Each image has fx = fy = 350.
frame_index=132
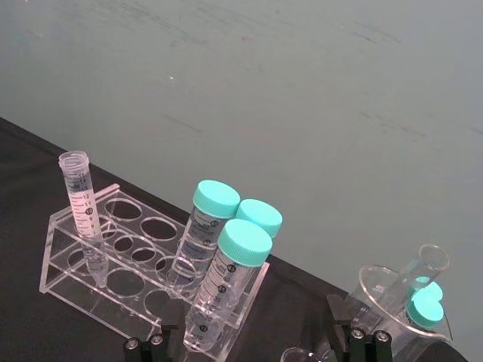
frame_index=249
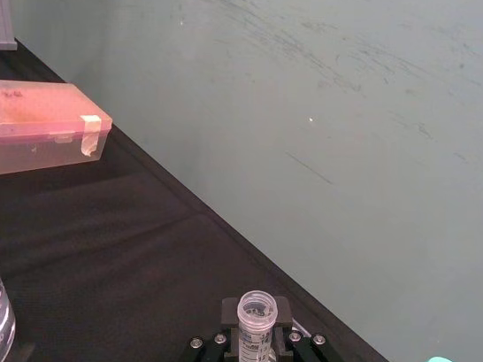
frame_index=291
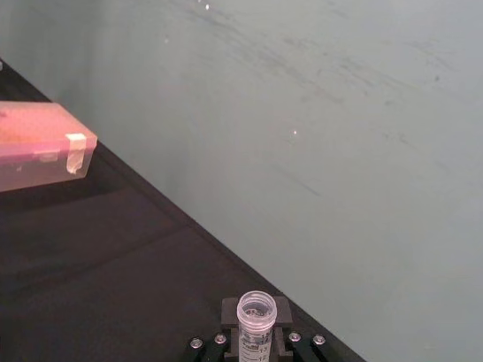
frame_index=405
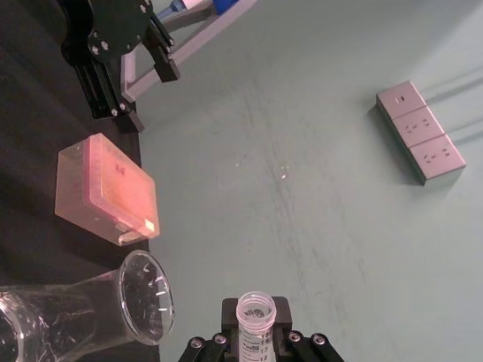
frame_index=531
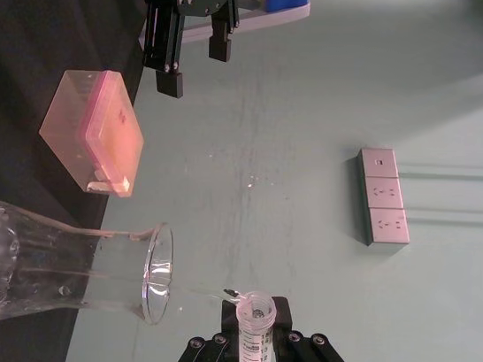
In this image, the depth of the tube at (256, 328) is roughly 5.5 inches.
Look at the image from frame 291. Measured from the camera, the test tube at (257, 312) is 5.8 inches away.
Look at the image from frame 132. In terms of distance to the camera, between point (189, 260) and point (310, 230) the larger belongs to point (310, 230).
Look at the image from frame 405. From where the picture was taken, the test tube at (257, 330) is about 5.5 inches away.
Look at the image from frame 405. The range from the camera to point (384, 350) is 25.2 inches.
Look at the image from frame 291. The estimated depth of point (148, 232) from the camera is 14.9 inches.
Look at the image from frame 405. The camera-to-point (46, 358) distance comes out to 6.4 inches.
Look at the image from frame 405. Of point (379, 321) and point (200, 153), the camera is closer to point (379, 321).
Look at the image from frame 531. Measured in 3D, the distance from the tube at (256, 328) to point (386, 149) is 33.0 inches.
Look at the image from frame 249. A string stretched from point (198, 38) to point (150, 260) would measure 23.4 inches.
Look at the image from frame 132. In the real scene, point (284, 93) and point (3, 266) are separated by 21.8 inches, point to point.
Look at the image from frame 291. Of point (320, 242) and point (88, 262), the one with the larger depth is point (320, 242).
